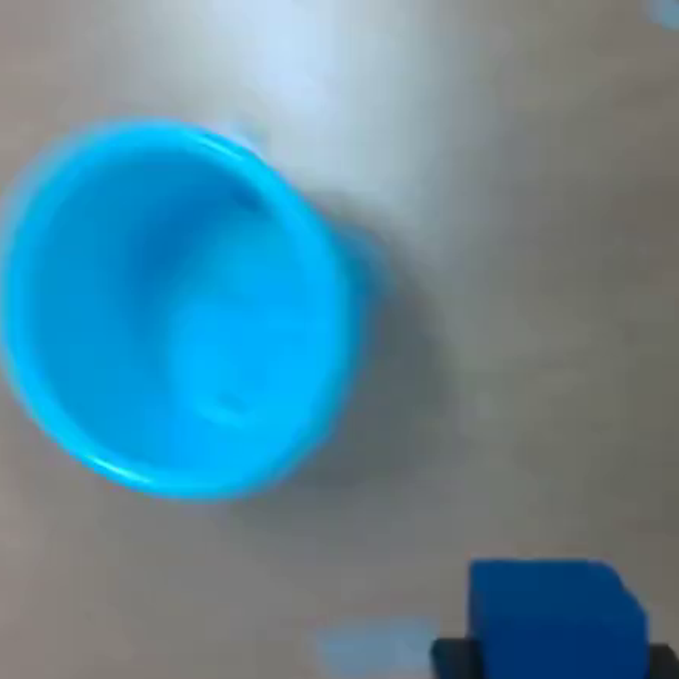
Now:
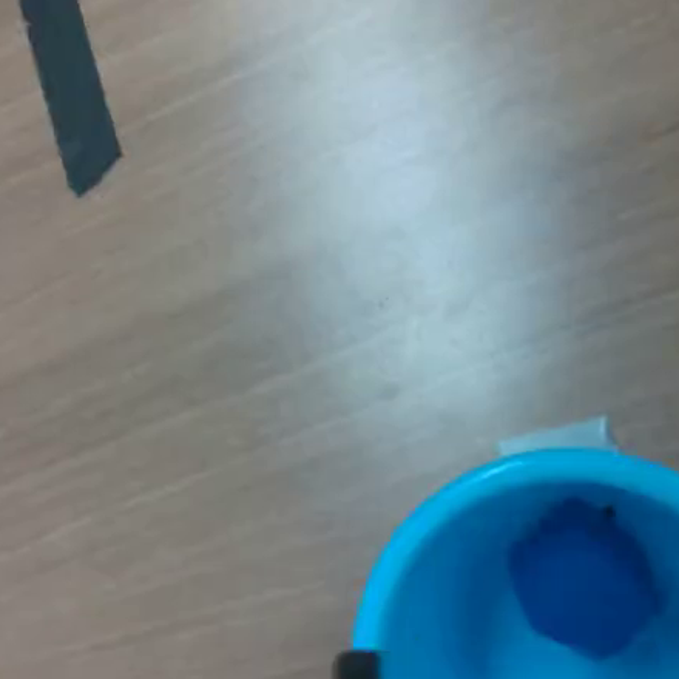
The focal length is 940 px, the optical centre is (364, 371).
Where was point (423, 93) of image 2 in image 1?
out of view
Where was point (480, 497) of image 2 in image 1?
[103, 172]
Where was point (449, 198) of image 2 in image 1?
out of view
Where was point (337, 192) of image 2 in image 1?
out of view
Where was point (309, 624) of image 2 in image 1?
hidden
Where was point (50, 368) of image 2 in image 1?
out of view
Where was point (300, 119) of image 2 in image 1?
out of view
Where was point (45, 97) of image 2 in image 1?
out of view
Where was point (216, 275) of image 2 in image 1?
out of view
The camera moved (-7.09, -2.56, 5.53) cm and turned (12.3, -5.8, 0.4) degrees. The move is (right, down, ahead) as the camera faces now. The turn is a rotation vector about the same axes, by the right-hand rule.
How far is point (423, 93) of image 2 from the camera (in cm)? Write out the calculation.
Match in image 1: out of view, so can't triangulate
Depth ~ 30.7 cm
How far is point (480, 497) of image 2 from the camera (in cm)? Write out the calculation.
Match in image 1: (103, 172)
Lens distortion: small
Corrected for the turn = (103, 172) rotated by (-12.3, 5.8, -0.4) degrees = (207, 380)
Shift in x = 207 - 480 = -273 px
Pixels from centre = 207 - 364 = -157 px
Depth = (focal length * move right - pixels from centre * move ahead) / shift = (940 * (-7.09) - (-157) * 5.53) / (-273) = (-6664.6 - (-868.21)) / (-273) = -5796.39 / (-273) = 21.2 cm
